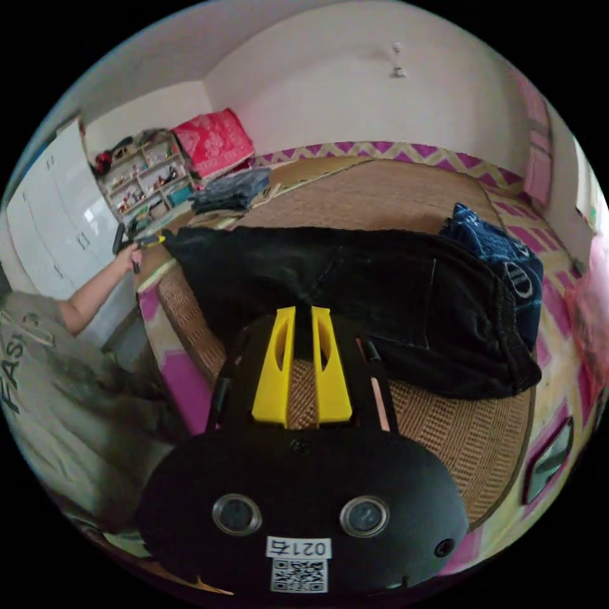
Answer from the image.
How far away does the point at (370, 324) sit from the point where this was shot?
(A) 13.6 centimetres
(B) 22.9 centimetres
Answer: B
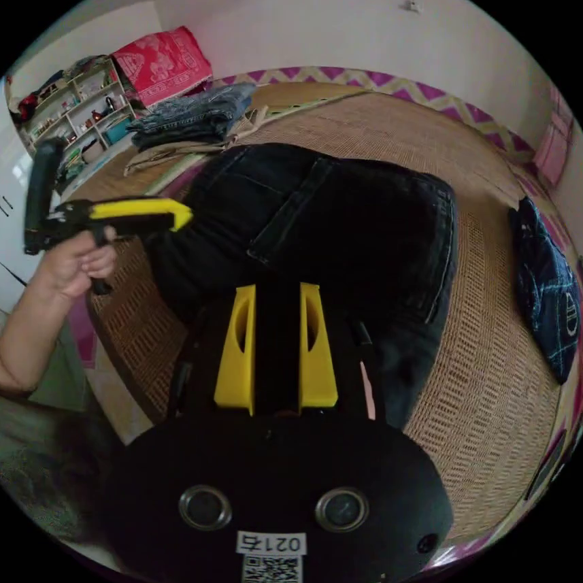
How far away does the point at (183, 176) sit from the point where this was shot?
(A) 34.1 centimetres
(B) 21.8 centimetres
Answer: A
